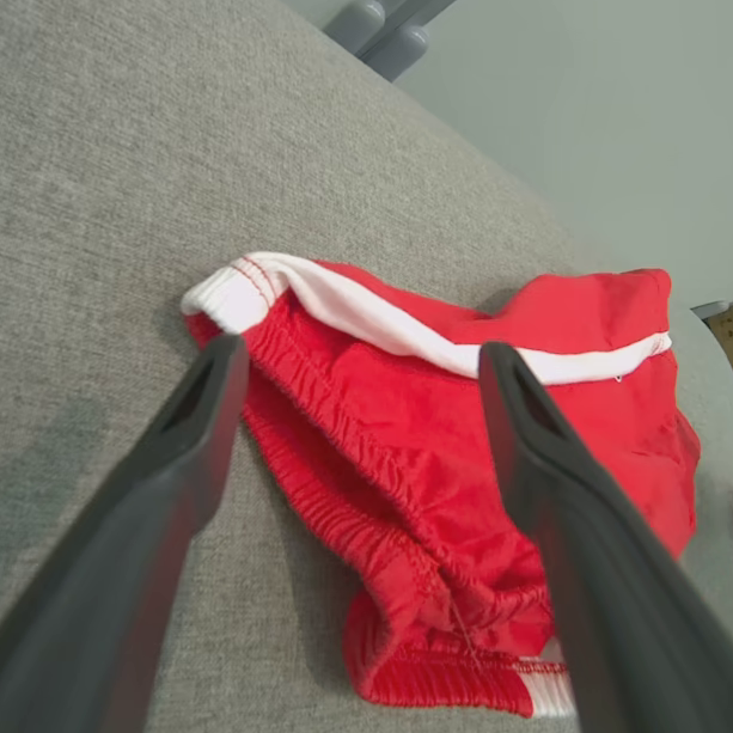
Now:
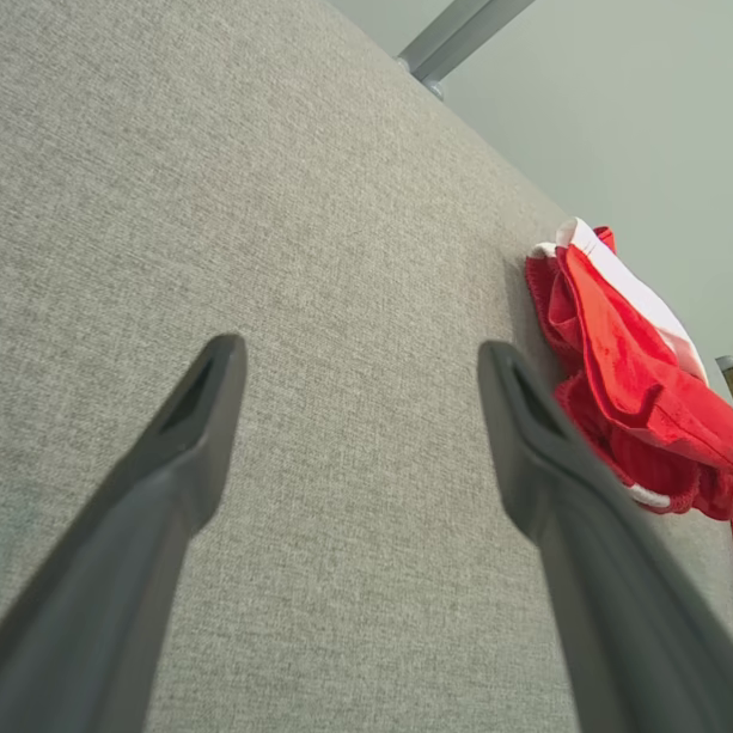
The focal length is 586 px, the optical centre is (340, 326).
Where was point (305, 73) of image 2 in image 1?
[229, 221]
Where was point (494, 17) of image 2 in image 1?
out of view
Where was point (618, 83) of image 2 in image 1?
[646, 29]
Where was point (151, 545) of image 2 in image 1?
on the gripper
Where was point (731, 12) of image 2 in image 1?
out of view
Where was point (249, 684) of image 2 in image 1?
out of view
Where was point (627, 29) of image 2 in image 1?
out of view
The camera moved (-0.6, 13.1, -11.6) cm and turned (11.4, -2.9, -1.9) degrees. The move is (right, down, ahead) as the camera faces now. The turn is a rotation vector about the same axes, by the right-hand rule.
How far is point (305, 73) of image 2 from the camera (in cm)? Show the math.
Match in image 1: (229, 221)
Lens distortion: small
Corrected for the turn = (229, 221) rotated by (-11.4, 2.9, 1.9) degrees = (263, 336)
Parallax in y = 336 − 73 = 263 px
Pixels from centre = 336 − 326 = 10 px
Depth = (focal length × move down − pixels from centre × move ahead) / parallax = (586 × 13.1 − 10 × (-11.6)) / 263 = (7676.6 − (-116)) / 263 = 7792.6 / 263 = 29.6 cm
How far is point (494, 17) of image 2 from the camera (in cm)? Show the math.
Match in image 1: out of view, so can't triangulate
Depth by eye ≈ 63.1 cm
